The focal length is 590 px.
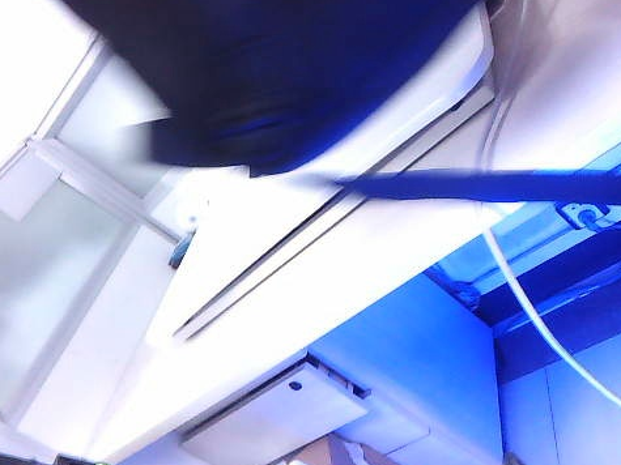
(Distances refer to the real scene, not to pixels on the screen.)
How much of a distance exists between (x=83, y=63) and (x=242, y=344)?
69.1 centimetres

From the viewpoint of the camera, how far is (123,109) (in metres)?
1.232

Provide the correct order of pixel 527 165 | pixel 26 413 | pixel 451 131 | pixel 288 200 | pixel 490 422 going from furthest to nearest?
1. pixel 490 422
2. pixel 26 413
3. pixel 288 200
4. pixel 451 131
5. pixel 527 165

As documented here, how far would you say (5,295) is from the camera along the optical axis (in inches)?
43.54

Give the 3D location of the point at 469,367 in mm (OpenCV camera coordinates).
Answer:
(343, 291, 1267)

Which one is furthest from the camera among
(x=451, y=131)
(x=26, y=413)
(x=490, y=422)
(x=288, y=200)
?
(x=490, y=422)

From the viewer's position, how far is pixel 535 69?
63.5cm

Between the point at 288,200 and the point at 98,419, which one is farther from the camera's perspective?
the point at 98,419

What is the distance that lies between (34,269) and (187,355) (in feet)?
1.357

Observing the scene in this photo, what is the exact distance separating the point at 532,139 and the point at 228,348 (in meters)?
0.492

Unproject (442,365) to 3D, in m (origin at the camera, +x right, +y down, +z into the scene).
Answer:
(0.269, 0.270, 1.202)

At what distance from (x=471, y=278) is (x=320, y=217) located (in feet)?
2.459

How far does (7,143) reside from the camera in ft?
4.188

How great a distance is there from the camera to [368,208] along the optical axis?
740 mm

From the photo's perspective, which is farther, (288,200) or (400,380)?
(400,380)

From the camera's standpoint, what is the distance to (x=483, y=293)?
1.420 metres

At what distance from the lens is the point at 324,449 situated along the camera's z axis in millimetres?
1030

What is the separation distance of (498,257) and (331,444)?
2.004 ft

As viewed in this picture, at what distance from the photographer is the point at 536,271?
53.46 inches

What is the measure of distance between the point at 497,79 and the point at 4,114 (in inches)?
40.06

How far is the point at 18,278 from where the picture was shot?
1.134 metres

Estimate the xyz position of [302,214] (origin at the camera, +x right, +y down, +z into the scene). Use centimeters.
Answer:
(-1.0, -2.3, 78.7)

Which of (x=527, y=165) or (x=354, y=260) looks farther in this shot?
(x=354, y=260)
